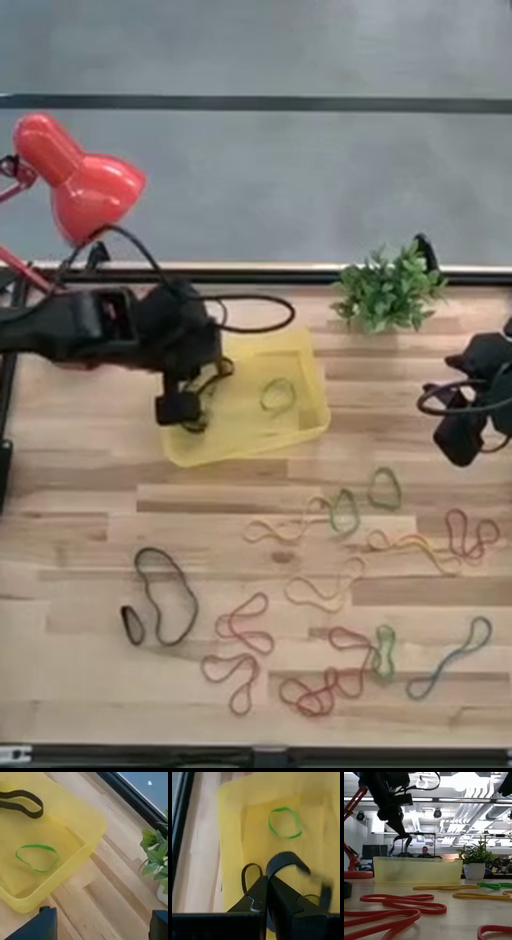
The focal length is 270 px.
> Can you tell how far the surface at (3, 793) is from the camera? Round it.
48 cm
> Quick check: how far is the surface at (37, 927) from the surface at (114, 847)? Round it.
38 cm
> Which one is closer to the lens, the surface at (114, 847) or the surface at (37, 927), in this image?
the surface at (37, 927)
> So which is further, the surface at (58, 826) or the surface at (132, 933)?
the surface at (58, 826)
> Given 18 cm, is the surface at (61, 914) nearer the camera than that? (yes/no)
no
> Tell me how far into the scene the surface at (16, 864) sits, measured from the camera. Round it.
42 cm
